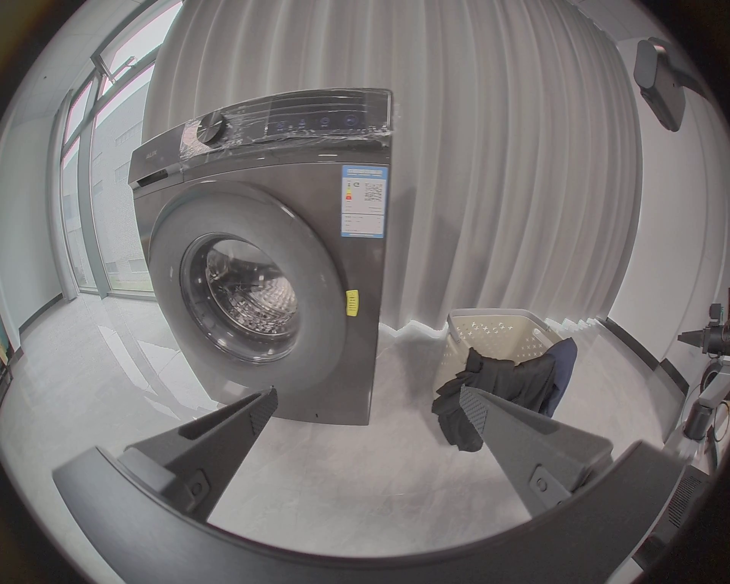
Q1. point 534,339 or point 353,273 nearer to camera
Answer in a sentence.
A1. That's point 353,273.

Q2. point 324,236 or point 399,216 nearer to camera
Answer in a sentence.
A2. That's point 324,236.

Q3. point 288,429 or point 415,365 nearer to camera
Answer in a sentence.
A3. That's point 288,429.

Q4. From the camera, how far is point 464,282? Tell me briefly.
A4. Estimated at 37.6 inches.

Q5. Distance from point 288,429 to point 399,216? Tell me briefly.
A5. Around 36.1 inches, point to point.

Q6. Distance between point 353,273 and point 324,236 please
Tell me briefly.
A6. Somewhere around 3.0 inches.

